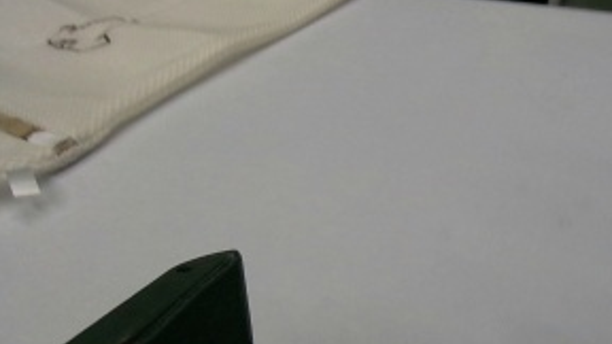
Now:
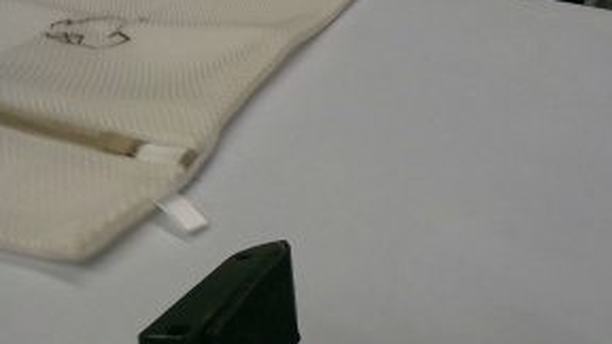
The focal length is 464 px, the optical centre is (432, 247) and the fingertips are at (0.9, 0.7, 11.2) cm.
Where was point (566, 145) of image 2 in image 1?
[506, 139]
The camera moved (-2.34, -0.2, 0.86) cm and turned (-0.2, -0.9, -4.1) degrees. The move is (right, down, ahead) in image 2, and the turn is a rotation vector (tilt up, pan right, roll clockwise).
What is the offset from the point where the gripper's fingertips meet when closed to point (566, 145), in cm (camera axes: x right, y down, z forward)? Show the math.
In image 1: (506, 139)
Lens distortion: small
With the camera's turn undone = (506, 139) rotated by (0.2, 0.9, 4.1) degrees = (521, 143)
Shift in x = 521 - 566 = -45 px
Pixels from centre = 521 - 432 = 89 px
Depth = (focal length × move right - pixels from centre × move ahead) / shift = (464 × (-2.34) - 89 × 0.86) / (-45) = (-1085.76 - 76.54) / (-45) = -1162.3 / (-45) = 25.8 cm
Right of the camera = (x - centre x) × depth / focal length = (566 - 432) × 25.8 / 464 = 7.5 cm
Down from the camera = (y - centre y) × depth / focal length = (145 - 247) × 25.8 / 464 = -5.7 cm
From the fingertips = (right, down, depth) - fingertips = (7.5, -5.7, 25.8) - (0.9, 0.7, 11.2) = (6.6, -6.4, 14.6) cm
Would closing now pinch that exact spot? no
